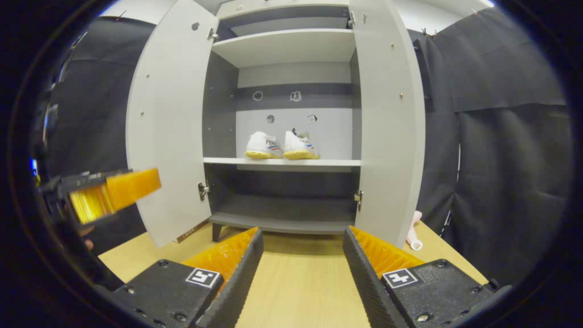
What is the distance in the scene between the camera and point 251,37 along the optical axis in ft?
1.46

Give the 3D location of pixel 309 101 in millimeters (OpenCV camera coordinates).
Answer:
(70, -283, 692)

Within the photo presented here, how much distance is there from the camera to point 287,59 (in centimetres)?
63.9

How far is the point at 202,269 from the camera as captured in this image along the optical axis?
73 millimetres

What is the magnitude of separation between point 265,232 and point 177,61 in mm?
745

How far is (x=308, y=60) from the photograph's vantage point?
642mm

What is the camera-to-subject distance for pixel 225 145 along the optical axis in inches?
27.14

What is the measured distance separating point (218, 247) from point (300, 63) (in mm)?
794

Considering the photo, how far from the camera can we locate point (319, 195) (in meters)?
0.77

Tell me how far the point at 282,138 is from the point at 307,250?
1.627 feet

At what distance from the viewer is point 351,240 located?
120 mm

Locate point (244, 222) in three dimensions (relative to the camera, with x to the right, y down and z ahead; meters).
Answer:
(-0.156, 0.217, 0.556)

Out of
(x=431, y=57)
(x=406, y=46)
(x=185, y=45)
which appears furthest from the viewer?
(x=431, y=57)

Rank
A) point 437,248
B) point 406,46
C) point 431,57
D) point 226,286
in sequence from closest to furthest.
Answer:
point 226,286, point 406,46, point 437,248, point 431,57

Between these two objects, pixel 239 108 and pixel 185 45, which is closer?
pixel 185 45

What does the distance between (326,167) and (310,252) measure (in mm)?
375

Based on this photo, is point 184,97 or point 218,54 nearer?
point 184,97

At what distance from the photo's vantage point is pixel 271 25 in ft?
1.74

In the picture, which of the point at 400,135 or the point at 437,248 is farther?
the point at 437,248

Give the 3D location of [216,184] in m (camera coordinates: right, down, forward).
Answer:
(-0.279, 0.087, 0.632)

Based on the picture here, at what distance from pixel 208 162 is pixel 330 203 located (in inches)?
18.62

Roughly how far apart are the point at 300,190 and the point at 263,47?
0.67 metres

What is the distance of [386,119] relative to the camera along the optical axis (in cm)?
26.1
